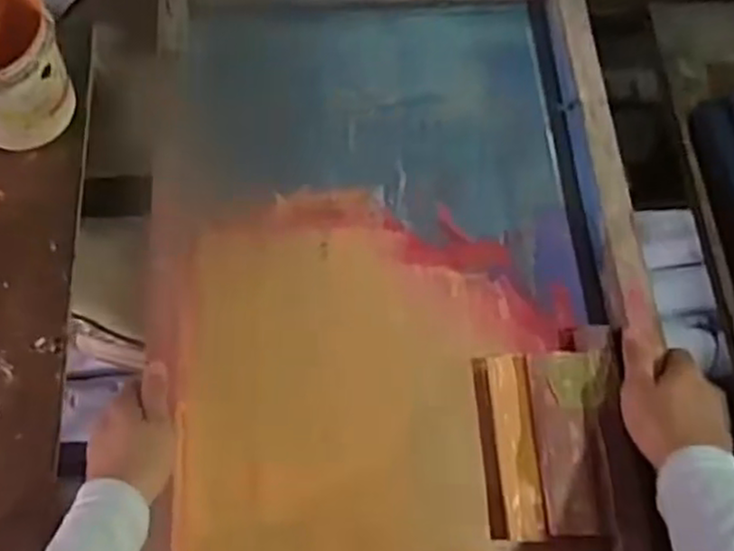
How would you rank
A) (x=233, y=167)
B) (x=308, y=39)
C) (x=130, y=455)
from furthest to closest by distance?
(x=308, y=39) > (x=233, y=167) > (x=130, y=455)

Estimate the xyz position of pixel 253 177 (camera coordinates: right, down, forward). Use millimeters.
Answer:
(-117, -98, 687)

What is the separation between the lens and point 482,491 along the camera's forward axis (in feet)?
1.990

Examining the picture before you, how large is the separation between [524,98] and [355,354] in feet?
1.130

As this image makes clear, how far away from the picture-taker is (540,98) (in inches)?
30.58

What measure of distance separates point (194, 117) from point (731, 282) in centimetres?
53.7

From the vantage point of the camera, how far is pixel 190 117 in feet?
2.226

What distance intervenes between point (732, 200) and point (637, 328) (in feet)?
0.583

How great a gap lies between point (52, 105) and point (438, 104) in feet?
1.315

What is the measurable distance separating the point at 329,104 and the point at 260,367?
0.948ft

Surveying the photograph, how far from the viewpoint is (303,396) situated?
2.044ft

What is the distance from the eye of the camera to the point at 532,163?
73.9 centimetres

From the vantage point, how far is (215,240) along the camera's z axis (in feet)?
2.169

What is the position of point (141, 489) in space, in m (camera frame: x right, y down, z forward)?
(-0.173, 0.163, 0.511)

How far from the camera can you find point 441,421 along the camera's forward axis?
0.619m

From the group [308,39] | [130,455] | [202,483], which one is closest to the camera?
[130,455]

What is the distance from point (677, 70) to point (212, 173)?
0.519 metres

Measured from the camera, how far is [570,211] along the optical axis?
0.723m

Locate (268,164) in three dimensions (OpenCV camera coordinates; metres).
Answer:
(-0.102, -0.112, 0.696)

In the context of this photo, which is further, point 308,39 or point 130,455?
point 308,39

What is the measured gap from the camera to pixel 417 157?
28.86 inches

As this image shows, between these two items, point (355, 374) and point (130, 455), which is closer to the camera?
point (130, 455)

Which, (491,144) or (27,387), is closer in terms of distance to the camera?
(27,387)
